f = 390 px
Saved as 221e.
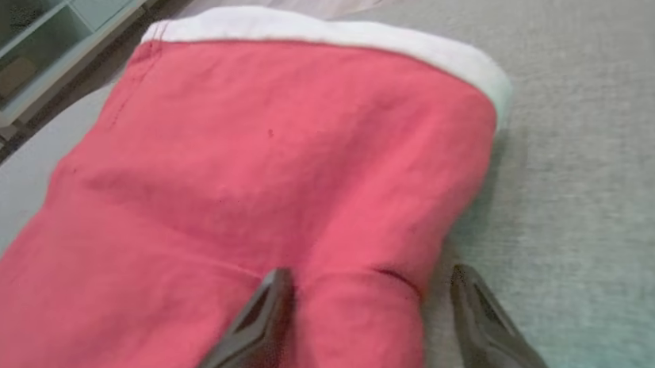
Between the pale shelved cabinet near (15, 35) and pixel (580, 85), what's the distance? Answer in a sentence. The real-world distance between the pale shelved cabinet near (15, 35) and pixel (580, 85) is approximately 2.204 meters.
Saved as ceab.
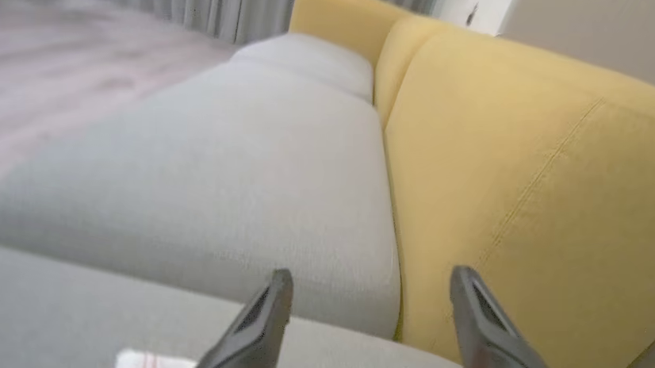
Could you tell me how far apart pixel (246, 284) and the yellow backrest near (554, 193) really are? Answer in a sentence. The estimated distance from the yellow backrest near (554, 193) to pixel (246, 284) is 0.371 meters.
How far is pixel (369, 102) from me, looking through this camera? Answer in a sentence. The range from the camera to pixel (369, 102) is 1.531 meters.
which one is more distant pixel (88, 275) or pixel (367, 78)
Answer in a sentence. Ranking pixel (88, 275) and pixel (367, 78) by depth, the farther comes out as pixel (367, 78).
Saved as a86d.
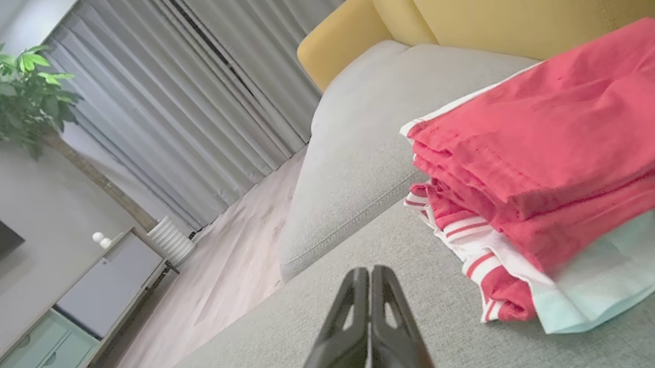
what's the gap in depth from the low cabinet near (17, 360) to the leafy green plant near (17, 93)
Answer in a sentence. Seen from the camera, the leafy green plant near (17, 93) lies further off than the low cabinet near (17, 360) by about 1.048 meters.
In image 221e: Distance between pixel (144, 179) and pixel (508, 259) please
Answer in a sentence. Going straight from pixel (144, 179) to pixel (508, 259) covers 0.107 meters.
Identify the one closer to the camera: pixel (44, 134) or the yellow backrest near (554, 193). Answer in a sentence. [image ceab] Looking at pixel (44, 134) and the yellow backrest near (554, 193), what sits nearer the lens is the yellow backrest near (554, 193).
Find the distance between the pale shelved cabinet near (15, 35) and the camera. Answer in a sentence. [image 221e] Looking through the camera, the pale shelved cabinet near (15, 35) is about 1.776 meters away.
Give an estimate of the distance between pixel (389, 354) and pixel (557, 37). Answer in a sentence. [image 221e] Taking depth into account, pixel (389, 354) and pixel (557, 37) are 0.144 meters apart.
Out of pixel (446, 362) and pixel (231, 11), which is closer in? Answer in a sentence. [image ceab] Between pixel (446, 362) and pixel (231, 11), the lens is nearest to pixel (446, 362).
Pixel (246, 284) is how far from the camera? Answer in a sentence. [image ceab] The distance from the camera to pixel (246, 284) is 0.488 meters.
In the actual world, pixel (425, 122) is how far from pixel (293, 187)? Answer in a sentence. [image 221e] A string stretched from pixel (425, 122) to pixel (293, 187) would measure 0.039 meters.
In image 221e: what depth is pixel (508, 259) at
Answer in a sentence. Pixel (508, 259) has a depth from the camera of 0.094 meters.
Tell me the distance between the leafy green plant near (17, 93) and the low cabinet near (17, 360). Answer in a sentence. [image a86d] The direct distance between the leafy green plant near (17, 93) and the low cabinet near (17, 360) works out to 1.865 meters.
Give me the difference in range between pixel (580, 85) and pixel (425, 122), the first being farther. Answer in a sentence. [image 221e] Taking pixel (425, 122) as the reference, pixel (580, 85) is farther away by 0.024 meters.
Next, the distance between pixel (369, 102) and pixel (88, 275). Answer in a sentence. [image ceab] The segment joining pixel (369, 102) and pixel (88, 275) has a length of 1.282 meters.
